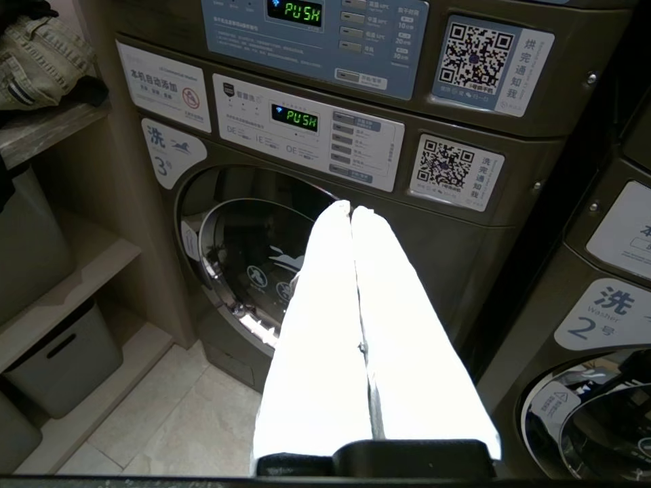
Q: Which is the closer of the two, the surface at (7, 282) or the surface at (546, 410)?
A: the surface at (546, 410)
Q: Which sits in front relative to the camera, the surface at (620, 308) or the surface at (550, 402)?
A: the surface at (620, 308)
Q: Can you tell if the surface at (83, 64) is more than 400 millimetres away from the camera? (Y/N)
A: Y
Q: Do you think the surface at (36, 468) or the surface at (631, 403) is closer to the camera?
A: the surface at (631, 403)
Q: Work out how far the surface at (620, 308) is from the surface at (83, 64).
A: 860 millimetres
